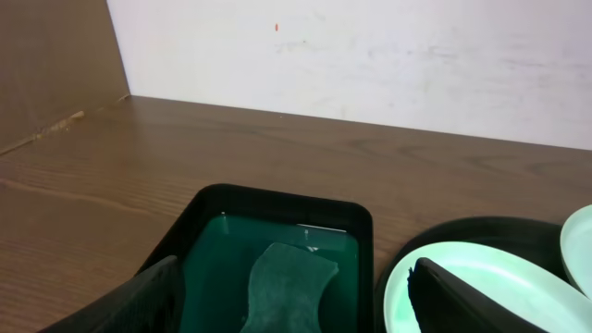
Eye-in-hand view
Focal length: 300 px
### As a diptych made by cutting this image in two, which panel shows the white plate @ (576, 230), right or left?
right

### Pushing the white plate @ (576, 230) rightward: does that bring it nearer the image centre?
no

